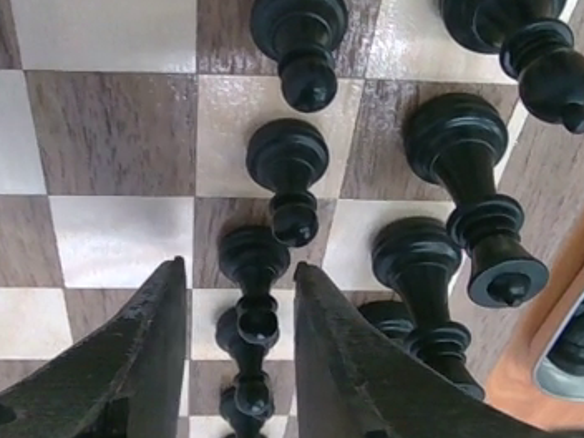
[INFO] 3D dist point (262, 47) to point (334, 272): 6.8 cm
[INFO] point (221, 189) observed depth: 14.6 cm
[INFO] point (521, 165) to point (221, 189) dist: 6.1 cm
